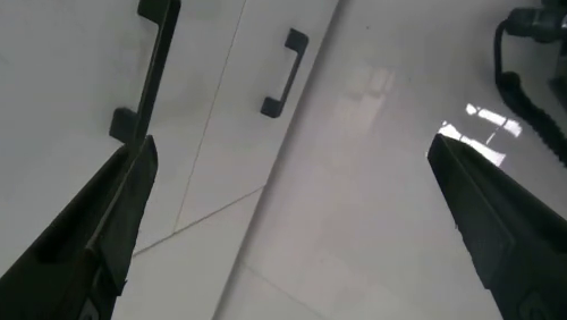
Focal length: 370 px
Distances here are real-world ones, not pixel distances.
The distance of the spot at pixel (39, 165) from the spot at pixel (69, 94) is about 0.047 m.
From the viewpoint of this photo, the spot at pixel (69, 94) is 0.213 m away.
The spot at pixel (229, 111) and the spot at pixel (39, 165) differ in depth, and the closer of them is the spot at pixel (39, 165).
Relative to the camera, the spot at pixel (434, 65) sits at a depth of 0.565 m.
The spot at pixel (345, 284) sits 0.667 m from the camera.
